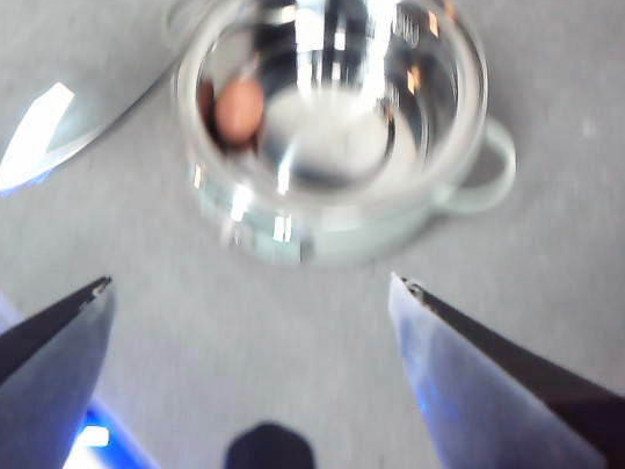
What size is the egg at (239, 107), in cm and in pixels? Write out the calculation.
Real size ≈ 5.7 cm
Edges: (239, 78), (239, 144)
Size in pixels = 144 - 78 = 66 px
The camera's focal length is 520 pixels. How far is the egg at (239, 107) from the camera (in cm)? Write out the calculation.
Depth = focal length · real size / size in pixels = 520 · 5.7 / 66 = 44.9 cm
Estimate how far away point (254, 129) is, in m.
0.464
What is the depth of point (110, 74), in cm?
56.2
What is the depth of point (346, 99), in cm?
49.9
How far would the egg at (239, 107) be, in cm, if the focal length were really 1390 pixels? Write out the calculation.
Depth = focal length · real size / size in pixels = 1390 · 5.7 / 66 = 120.0 cm
